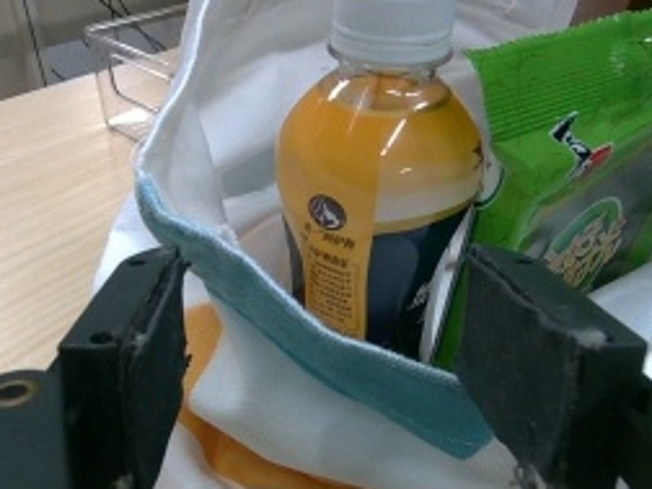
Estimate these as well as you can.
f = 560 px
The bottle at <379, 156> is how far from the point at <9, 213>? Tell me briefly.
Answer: Somewhere around 0.287 m.
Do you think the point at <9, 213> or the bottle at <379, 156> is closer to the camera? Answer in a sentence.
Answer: I'd say the bottle at <379, 156>.
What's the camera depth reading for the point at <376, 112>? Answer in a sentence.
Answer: It's 0.148 m away.
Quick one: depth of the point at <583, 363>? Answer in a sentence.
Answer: The point at <583, 363> sits about 0.070 m away.
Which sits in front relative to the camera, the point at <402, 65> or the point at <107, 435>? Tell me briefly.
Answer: The point at <107, 435>.
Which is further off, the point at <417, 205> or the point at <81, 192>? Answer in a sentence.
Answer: It's the point at <81, 192>.
